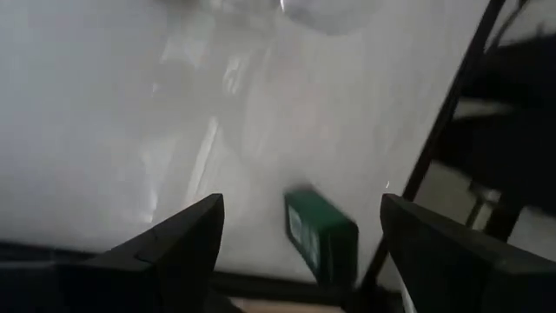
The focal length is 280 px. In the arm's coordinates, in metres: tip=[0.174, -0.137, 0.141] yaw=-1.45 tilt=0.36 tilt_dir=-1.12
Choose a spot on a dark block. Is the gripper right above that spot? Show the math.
Dark block: at (321, 235)
Where the gripper would land: (233, 142)
Gap right in the image: about 0.051 m
Gap up in the image: about -0.063 m
Image right, in the arm's axes = (cos(yaw), sin(yaw)) = (cos(-1.45), sin(-1.45)) = (0.121, -0.993)
Image up, in the arm's axes = (-sin(yaw), cos(yaw)) = (0.993, 0.121)
Move = gap right * image right + gap up * image up = 0.051 * (0.121, -0.993) + (-0.063) * (0.993, 0.121) = (-0.056, -0.058) m
New position = tip + move = (0.174, -0.137) + (-0.056, -0.058) = (0.118, -0.195) m
Distance to move = sqrt((-0.056)^2 + (-0.058)^2) = 0.081 m
Lined up (within 0.02 m)? 0.081 >= 0.02, so no
